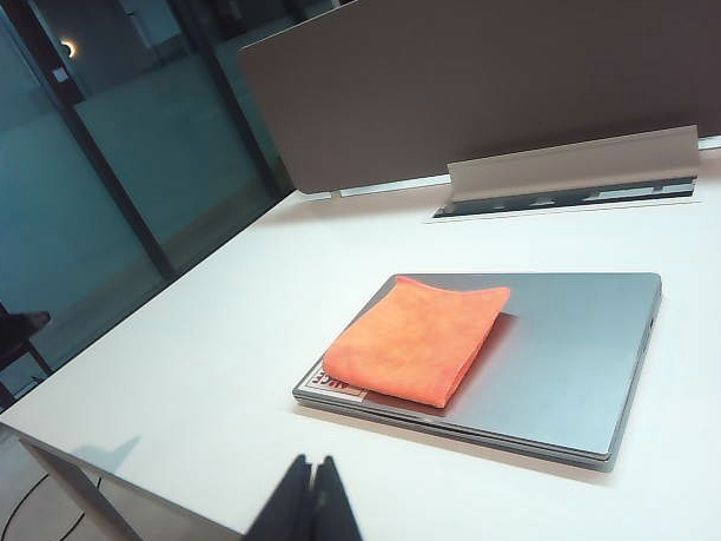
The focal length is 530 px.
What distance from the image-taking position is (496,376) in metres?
0.480

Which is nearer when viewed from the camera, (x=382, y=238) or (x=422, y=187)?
(x=382, y=238)

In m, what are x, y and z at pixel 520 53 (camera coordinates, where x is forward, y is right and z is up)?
(0.785, 0.234, 0.317)

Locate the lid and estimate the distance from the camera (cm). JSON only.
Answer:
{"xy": [560, 355], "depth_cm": 47.4}

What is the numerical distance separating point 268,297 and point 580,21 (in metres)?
0.602

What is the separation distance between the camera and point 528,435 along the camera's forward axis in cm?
41.2

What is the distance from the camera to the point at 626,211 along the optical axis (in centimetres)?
68.2

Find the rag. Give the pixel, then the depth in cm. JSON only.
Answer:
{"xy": [421, 338], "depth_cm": 54.3}

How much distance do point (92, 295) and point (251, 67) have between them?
7.370 ft

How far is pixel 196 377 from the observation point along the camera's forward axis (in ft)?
2.389

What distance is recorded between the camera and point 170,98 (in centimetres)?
323.3

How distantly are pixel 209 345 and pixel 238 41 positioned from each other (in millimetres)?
3225

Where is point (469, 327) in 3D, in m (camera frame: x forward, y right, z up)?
(0.524, 0.107, -0.055)

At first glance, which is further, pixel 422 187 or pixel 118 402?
pixel 422 187

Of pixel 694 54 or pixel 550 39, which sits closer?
pixel 694 54

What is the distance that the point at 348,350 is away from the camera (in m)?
0.553

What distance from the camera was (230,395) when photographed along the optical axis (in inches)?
25.88

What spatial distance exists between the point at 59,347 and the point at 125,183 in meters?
0.940

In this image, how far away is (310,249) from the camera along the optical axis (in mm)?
980
